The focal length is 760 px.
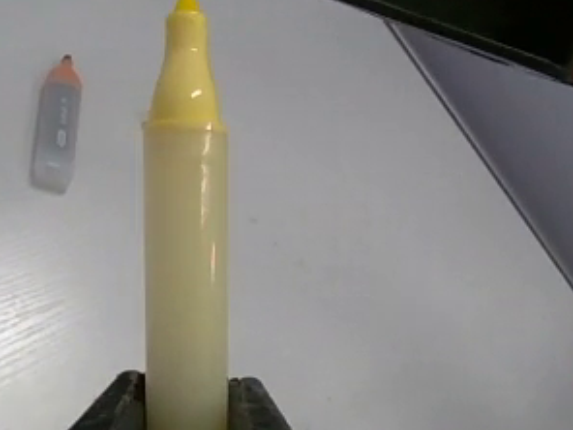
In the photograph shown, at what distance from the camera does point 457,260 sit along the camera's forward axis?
647 millimetres

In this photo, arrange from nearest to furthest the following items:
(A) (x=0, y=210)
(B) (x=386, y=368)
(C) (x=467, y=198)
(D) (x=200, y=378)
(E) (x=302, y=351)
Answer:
1. (D) (x=200, y=378)
2. (A) (x=0, y=210)
3. (E) (x=302, y=351)
4. (B) (x=386, y=368)
5. (C) (x=467, y=198)

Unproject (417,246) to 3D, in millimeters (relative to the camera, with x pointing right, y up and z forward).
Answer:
(104, -27, 624)

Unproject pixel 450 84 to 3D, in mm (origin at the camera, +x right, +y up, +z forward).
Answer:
(169, 134, 831)

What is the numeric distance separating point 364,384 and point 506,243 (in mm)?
259

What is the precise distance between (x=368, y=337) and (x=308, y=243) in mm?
80

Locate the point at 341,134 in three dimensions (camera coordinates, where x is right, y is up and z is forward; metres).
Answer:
(0.044, 0.065, 0.645)

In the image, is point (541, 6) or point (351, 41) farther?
point (351, 41)

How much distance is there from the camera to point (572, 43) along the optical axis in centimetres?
23.2

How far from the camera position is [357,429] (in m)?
0.486

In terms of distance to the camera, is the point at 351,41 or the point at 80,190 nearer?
the point at 80,190

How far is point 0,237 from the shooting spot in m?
0.410

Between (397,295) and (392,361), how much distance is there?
6.0cm

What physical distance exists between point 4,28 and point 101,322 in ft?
0.693

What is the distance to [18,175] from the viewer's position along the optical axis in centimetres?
43.8

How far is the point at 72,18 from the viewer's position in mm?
535

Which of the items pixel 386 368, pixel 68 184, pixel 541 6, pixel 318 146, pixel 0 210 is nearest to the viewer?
pixel 541 6

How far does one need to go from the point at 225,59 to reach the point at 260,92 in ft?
0.122

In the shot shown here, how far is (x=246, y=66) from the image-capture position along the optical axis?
0.619 meters

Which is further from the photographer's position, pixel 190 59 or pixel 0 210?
pixel 0 210

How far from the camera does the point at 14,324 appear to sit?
386 mm

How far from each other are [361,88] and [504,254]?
0.196m

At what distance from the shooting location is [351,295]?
1.800 ft
